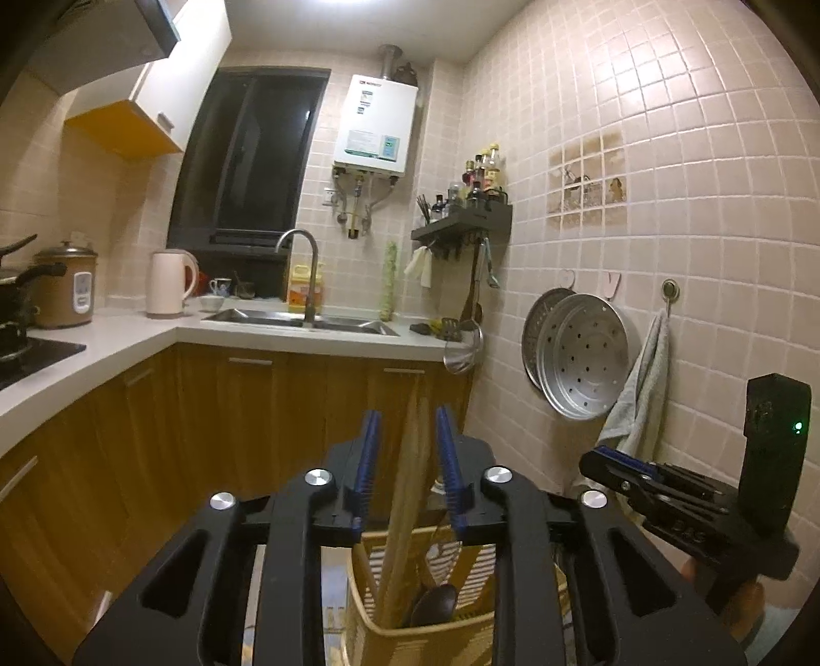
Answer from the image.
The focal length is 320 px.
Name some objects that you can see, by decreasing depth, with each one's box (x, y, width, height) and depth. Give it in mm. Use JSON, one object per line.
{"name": "stainless steel sink", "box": [205, 309, 193, 28], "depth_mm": 1328}
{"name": "metal faucet", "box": [275, 228, 43, 100], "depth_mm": 1294}
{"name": "white water heater", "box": [334, 75, 84, 101], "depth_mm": 1241}
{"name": "black wall shelf", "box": [411, 201, 101, 45], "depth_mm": 928}
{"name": "pink electric kettle", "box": [146, 249, 53, 69], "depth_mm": 851}
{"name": "metal steamer tray", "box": [521, 287, 54, 104], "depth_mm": 788}
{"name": "metal steamer tray", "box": [536, 294, 96, 127], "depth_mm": 638}
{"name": "gray towel", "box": [597, 309, 72, 152], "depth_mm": 418}

